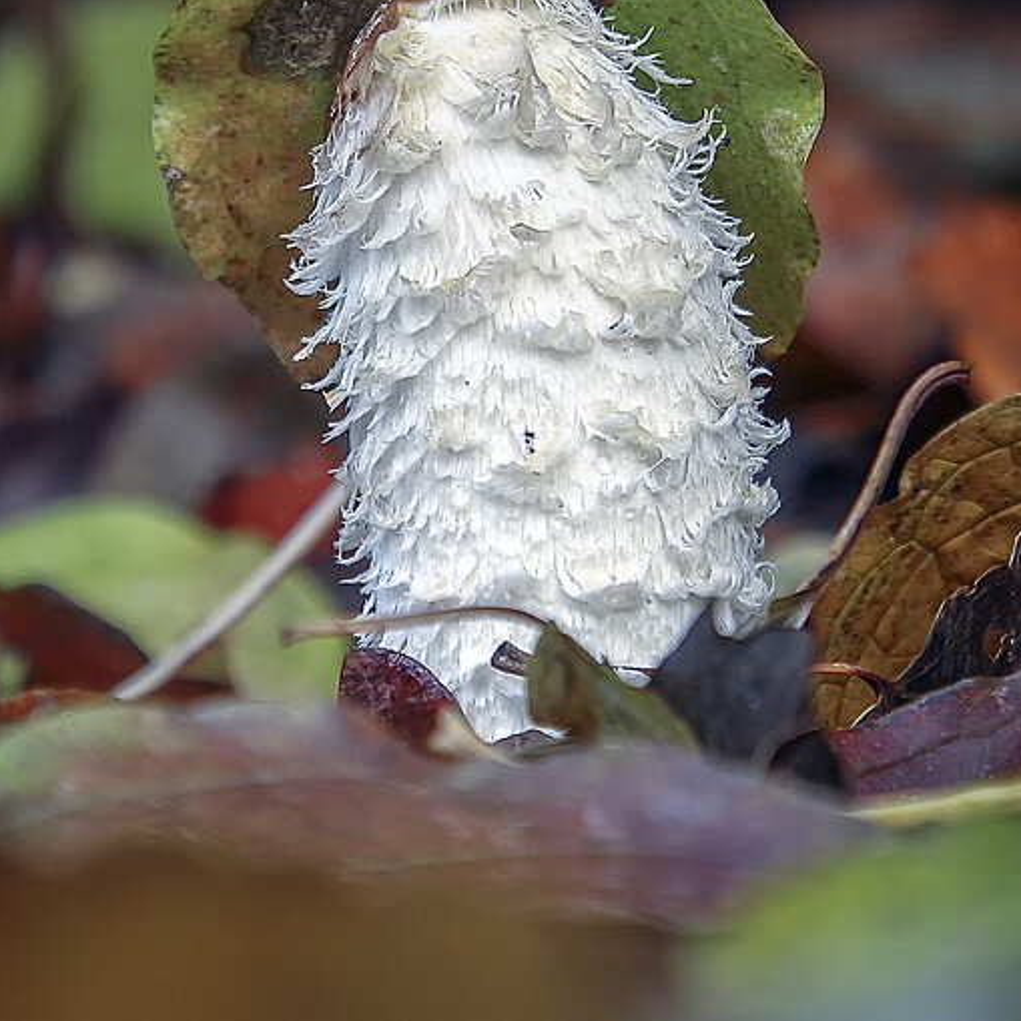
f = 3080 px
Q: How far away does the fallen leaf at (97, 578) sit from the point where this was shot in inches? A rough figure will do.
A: 13 in.
